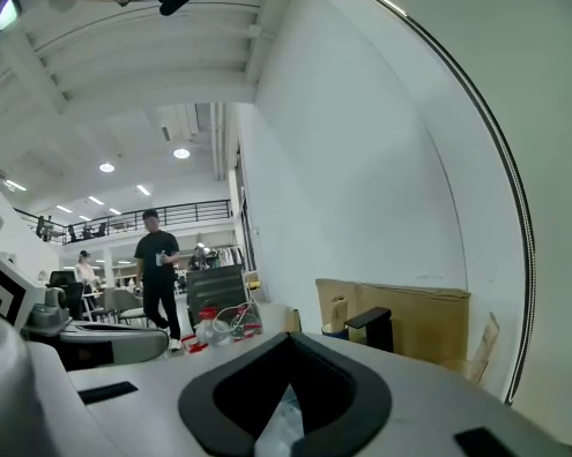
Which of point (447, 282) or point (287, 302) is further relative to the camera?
point (287, 302)

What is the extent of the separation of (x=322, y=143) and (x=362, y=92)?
26.2 centimetres

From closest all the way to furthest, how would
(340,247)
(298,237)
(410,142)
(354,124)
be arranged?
(410,142) < (354,124) < (340,247) < (298,237)

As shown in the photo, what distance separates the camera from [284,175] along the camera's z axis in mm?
1145

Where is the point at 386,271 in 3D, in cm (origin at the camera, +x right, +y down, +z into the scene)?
(27.6, 11.6, 42.6)

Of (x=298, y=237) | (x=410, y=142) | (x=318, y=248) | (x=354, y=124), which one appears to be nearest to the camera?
(x=410, y=142)

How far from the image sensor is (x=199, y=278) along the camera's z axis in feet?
4.571

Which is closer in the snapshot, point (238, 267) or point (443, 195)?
point (443, 195)

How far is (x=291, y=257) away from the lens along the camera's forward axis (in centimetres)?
116.1

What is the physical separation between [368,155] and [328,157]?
0.213 metres

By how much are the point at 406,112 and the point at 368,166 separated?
180 millimetres

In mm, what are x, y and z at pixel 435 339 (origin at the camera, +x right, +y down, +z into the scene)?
(307, 224, 245)

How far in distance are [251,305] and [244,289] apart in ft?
0.589

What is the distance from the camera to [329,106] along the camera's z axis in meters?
0.600

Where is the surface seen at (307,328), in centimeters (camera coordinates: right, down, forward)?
(13.0, 60.5, 95.0)

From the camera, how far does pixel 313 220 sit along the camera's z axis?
32.63 inches

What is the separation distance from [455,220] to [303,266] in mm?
801

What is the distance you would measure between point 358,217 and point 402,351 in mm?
402

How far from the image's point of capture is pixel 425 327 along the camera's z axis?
0.897ft

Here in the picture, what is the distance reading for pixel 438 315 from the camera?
0.252 m

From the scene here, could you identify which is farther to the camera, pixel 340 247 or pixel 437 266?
pixel 340 247

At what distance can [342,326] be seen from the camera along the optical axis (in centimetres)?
41.5

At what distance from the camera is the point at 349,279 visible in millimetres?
584
